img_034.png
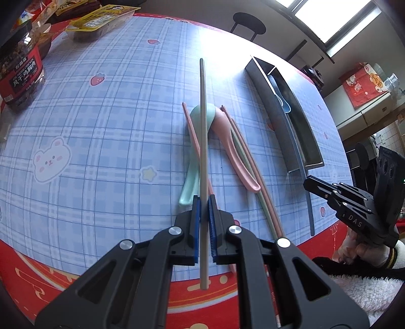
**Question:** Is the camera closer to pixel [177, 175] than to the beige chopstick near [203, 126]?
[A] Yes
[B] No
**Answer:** B

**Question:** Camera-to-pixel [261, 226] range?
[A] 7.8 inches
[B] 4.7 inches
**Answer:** A

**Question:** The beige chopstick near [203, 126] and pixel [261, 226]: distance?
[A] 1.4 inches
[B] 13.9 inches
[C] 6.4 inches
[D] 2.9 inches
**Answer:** C

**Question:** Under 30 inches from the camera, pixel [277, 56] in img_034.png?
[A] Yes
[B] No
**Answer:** A

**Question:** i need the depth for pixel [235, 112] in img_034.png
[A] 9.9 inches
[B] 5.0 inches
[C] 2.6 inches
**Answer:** A

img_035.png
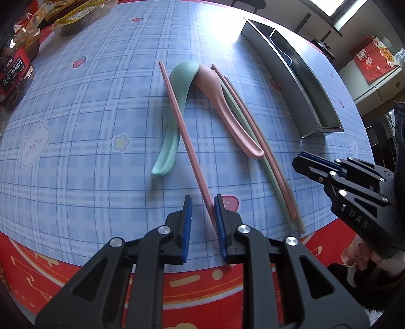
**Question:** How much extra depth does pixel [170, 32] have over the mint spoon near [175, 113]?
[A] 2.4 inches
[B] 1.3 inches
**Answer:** A

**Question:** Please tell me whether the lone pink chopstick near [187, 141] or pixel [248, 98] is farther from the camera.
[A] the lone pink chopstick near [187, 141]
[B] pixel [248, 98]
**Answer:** B

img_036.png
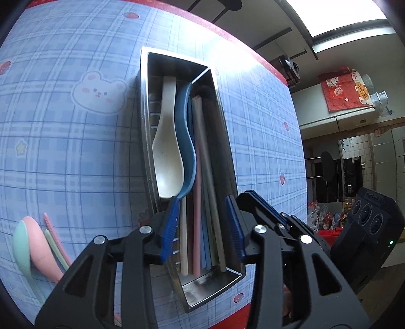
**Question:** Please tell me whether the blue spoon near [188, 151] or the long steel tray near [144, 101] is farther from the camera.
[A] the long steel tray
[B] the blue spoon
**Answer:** B

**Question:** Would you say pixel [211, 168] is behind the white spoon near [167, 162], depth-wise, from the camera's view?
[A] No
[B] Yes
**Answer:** B

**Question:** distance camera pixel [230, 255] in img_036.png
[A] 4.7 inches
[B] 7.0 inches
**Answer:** B

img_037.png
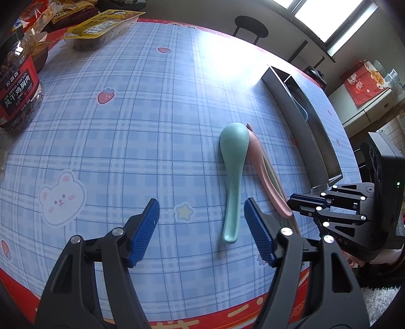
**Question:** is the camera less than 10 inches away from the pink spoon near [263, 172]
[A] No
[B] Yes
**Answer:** B

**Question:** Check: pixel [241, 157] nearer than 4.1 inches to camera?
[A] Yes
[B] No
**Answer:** B

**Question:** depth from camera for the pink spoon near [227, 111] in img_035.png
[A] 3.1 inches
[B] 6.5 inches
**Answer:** B

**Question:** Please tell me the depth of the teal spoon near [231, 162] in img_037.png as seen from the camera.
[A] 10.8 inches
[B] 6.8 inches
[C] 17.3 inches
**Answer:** B

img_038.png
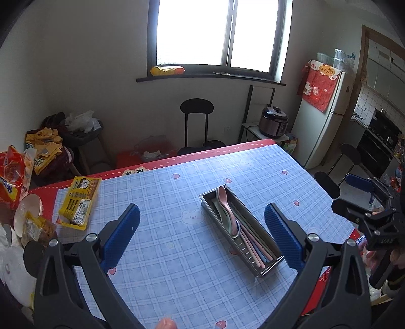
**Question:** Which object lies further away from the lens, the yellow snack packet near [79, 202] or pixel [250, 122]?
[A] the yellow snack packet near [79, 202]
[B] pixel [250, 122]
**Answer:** B

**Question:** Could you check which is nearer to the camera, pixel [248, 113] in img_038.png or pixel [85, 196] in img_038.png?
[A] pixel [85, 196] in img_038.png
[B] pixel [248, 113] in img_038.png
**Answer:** A

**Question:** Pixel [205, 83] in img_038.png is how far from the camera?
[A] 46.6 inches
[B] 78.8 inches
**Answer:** A

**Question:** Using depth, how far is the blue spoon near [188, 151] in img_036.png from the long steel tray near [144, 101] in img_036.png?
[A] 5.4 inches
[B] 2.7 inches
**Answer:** B

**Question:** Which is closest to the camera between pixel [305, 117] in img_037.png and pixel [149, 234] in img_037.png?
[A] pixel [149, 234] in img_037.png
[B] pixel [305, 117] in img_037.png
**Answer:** A

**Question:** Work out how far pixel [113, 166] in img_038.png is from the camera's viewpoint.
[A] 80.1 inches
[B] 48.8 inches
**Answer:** B

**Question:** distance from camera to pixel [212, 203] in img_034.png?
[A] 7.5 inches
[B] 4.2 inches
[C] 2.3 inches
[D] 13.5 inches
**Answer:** B

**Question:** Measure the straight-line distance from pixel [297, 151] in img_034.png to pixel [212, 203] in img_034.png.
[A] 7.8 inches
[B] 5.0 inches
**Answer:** A

